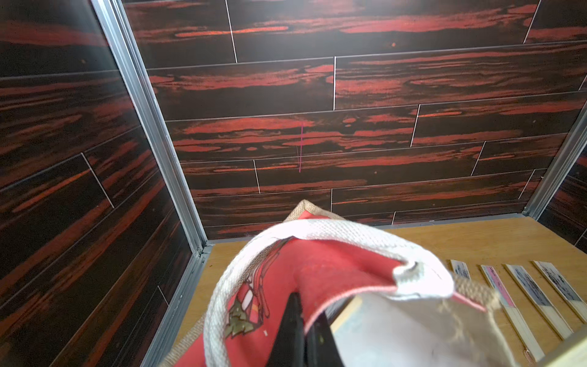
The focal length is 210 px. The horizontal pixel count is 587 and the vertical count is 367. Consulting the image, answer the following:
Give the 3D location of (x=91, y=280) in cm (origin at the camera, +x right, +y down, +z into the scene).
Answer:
(-36.5, 15.4, 35.7)

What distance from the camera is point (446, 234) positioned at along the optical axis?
0.657 metres

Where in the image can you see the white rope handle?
(317, 235)

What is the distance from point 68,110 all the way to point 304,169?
47.3 centimetres

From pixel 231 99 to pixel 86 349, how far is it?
0.514 meters

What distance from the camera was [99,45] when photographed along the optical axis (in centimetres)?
38.7

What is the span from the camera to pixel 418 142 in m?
0.583

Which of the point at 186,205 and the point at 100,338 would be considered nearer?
the point at 100,338

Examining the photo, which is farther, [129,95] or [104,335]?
[129,95]

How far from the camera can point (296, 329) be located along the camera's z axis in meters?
0.069

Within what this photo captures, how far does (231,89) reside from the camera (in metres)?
0.485

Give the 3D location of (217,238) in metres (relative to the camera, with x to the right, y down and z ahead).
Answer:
(-0.287, 0.167, 0.706)

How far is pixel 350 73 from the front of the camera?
0.486 meters

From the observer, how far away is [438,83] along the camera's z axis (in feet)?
1.680

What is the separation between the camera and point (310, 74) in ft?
1.576

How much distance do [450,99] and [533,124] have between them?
0.913ft

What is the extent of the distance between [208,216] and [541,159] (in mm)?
1057

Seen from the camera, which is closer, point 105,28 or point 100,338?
point 100,338
